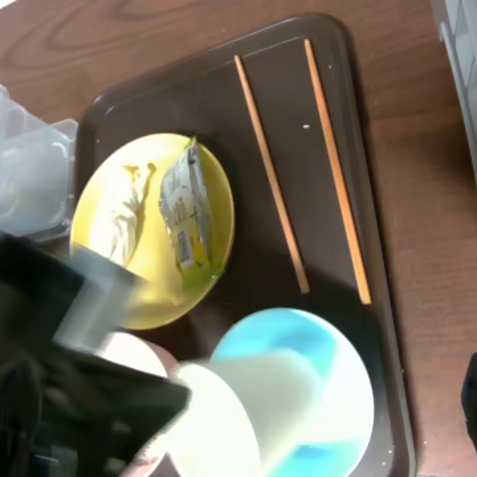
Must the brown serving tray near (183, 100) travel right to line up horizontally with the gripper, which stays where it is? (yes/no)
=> yes
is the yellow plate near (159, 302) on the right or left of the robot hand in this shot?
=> left
